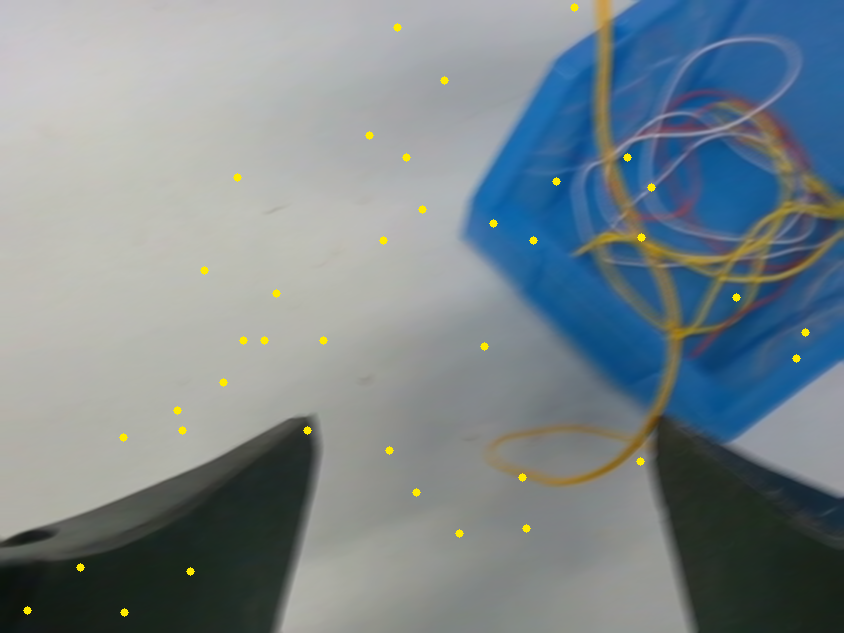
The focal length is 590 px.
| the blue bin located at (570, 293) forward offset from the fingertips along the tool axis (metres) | 0.105 |
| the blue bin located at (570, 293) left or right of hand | right |
